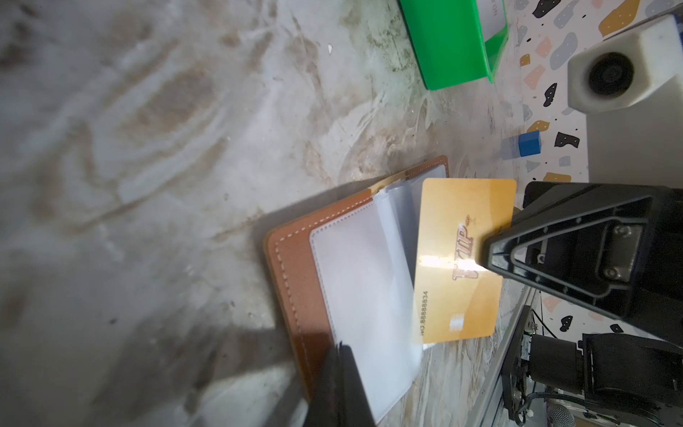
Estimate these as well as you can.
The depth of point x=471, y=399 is 22.2 centimetres.
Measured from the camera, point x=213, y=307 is 7.0 centimetres away.
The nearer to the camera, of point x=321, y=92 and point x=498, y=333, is point x=321, y=92.
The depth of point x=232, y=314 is 7.4 centimetres.
